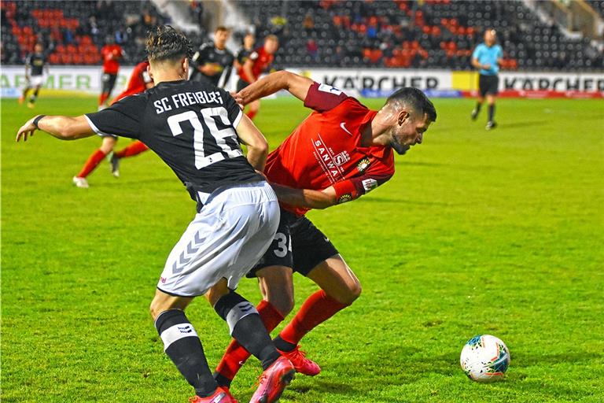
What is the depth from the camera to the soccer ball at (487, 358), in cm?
514.5
